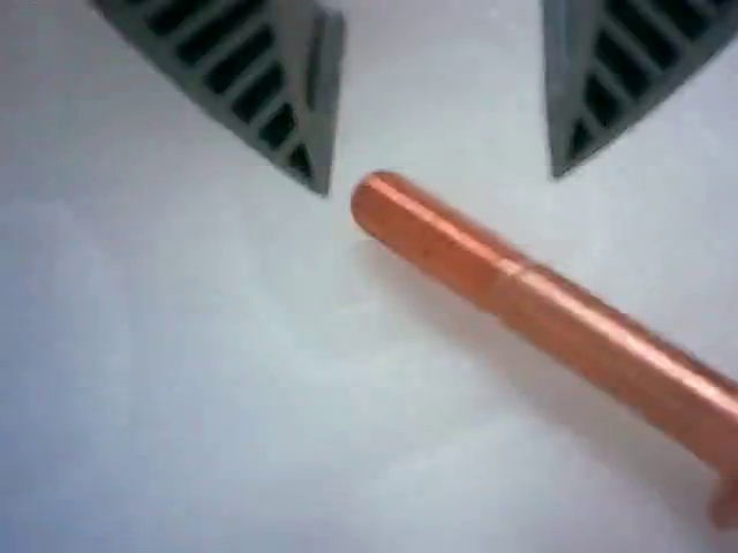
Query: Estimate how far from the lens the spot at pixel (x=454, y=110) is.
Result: The spot at pixel (x=454, y=110) is at a depth of 139 mm.
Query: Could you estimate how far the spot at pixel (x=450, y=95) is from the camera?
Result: The distance from the camera to the spot at pixel (x=450, y=95) is 138 mm.
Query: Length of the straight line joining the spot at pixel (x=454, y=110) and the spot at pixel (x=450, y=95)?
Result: The spot at pixel (x=454, y=110) and the spot at pixel (x=450, y=95) are 4 mm apart.
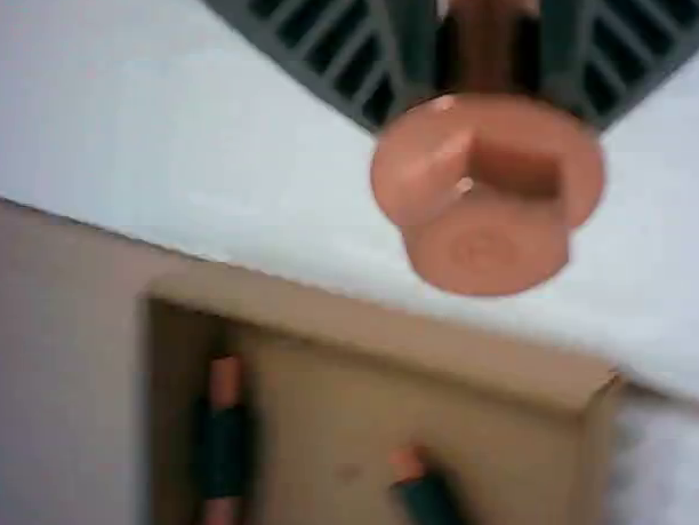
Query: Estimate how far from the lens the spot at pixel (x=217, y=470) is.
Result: The spot at pixel (x=217, y=470) is at a depth of 287 mm.
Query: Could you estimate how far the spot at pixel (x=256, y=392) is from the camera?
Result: The distance from the camera to the spot at pixel (x=256, y=392) is 303 mm.
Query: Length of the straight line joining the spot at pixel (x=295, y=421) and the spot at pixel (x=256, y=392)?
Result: The spot at pixel (x=295, y=421) and the spot at pixel (x=256, y=392) are 28 mm apart.
